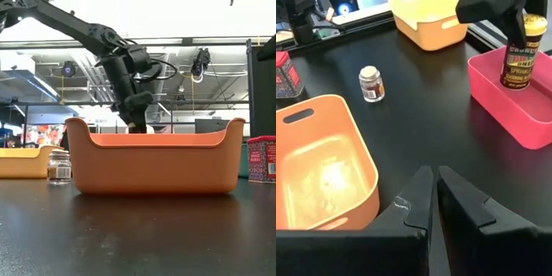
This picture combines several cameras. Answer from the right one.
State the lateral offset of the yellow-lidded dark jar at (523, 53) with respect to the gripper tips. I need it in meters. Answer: right: 0.149
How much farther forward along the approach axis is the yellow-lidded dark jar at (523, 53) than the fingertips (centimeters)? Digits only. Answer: 28.9
